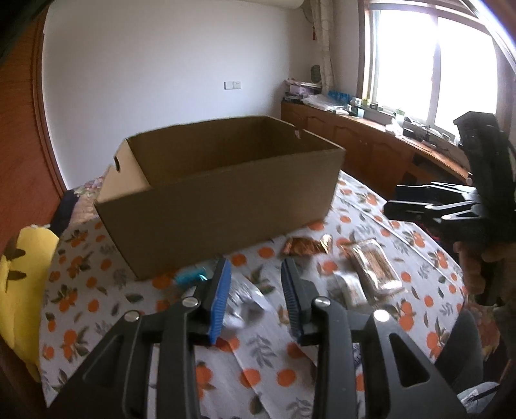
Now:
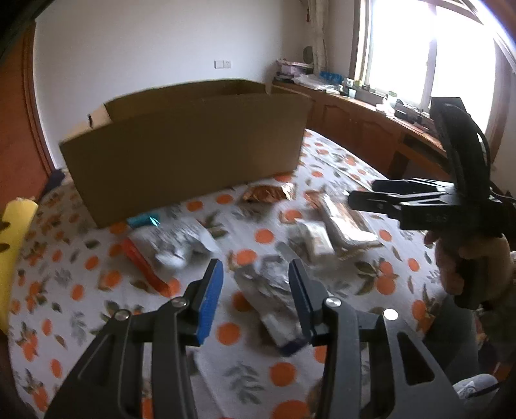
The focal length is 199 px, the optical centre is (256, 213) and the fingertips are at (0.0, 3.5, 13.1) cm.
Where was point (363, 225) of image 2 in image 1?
[389, 273]
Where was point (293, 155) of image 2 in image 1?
[326, 204]
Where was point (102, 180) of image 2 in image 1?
[145, 240]
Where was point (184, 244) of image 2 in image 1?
[241, 305]
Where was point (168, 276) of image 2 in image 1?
[229, 335]
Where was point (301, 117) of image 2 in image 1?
[336, 168]
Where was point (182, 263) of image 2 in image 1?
[241, 323]
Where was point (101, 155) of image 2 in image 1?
[144, 218]
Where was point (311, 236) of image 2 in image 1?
[348, 289]
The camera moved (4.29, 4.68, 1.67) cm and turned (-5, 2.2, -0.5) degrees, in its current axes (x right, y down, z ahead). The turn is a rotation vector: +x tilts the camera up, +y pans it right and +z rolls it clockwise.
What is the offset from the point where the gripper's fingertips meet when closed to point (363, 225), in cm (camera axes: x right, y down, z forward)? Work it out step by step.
Same point in image 1: (389, 273)
Lens distortion: too large to triangulate
Depth by eye ≈ 20.3 cm
Right of the camera ≈ 12.3 cm
Down from the camera ≈ 1.4 cm
Offset = (right, down, depth) − fingertips = (12.3, 1.4, 20.3) − (0.0, 3.5, 13.1) = (12.3, -2.1, 7.2) cm
Is that point where the fingertips would close? no
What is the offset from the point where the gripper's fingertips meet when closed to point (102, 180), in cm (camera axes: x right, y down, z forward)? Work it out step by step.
Same point in image 1: (145, 240)
Lens distortion: too large to triangulate
Depth by eye ≈ 16.2 cm
Right of the camera ≈ -16.4 cm
Down from the camera ≈ -3.5 cm
Offset = (right, down, depth) − fingertips = (-16.4, -3.5, 16.2) − (0.0, 3.5, 13.1) = (-16.4, -7.0, 3.1) cm
Is that point where the fingertips would close? no
